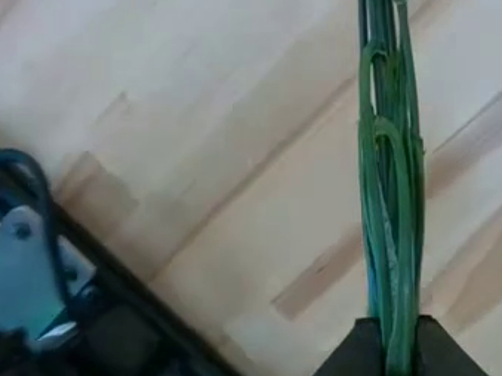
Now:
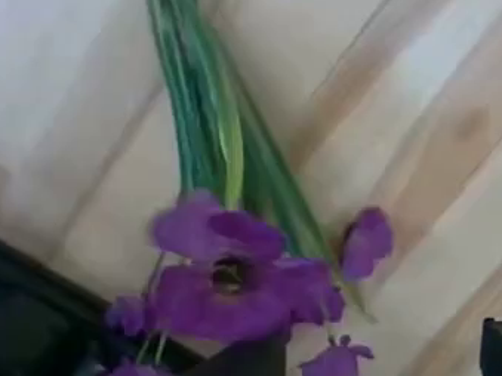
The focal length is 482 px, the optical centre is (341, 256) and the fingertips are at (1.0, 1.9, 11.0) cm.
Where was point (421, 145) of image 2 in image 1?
[492, 237]
